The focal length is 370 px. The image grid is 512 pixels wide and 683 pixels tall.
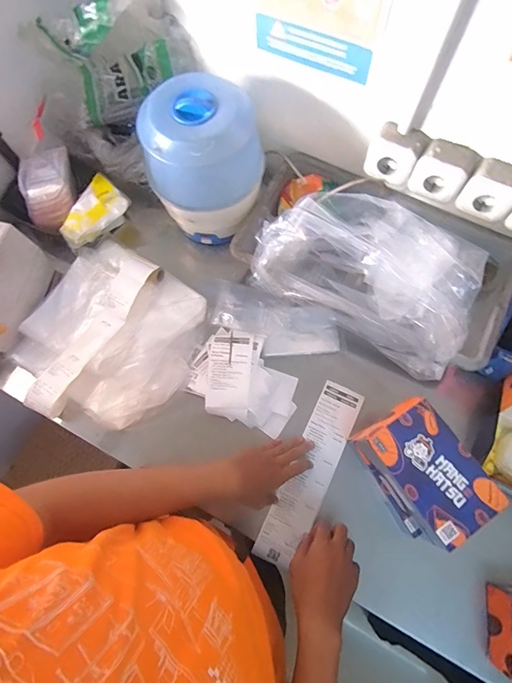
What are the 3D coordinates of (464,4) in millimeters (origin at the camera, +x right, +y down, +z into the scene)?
(253, -410, 452)

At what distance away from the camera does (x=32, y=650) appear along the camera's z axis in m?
0.217

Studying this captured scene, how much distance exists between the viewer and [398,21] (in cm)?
50.4

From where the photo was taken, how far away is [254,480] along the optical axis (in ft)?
2.047

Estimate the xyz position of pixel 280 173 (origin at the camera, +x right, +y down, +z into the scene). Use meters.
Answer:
(0.051, -0.358, 0.789)

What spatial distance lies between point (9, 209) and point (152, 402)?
2.004 ft

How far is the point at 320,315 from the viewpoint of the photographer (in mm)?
765

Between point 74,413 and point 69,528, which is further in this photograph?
point 74,413

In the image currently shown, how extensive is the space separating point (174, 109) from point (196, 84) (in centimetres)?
5.6

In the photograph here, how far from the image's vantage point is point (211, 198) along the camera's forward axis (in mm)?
677

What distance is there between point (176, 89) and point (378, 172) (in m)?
0.380

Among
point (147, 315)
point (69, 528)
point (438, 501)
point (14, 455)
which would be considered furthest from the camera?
point (14, 455)

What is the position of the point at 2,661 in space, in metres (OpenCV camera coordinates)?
(-0.139, 0.176, 0.204)

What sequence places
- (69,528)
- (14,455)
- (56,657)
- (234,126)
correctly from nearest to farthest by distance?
(56,657) < (69,528) < (234,126) < (14,455)

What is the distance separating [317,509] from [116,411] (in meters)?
0.400

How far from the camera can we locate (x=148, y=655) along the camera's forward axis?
26.6 centimetres

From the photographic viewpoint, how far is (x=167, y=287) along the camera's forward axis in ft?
2.577

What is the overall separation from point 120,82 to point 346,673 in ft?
8.988

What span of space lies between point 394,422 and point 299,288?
0.925 ft

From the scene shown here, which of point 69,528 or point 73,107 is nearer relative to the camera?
point 69,528

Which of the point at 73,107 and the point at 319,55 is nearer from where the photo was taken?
the point at 319,55

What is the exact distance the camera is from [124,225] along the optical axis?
0.880 m

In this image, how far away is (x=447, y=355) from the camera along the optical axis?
0.595m
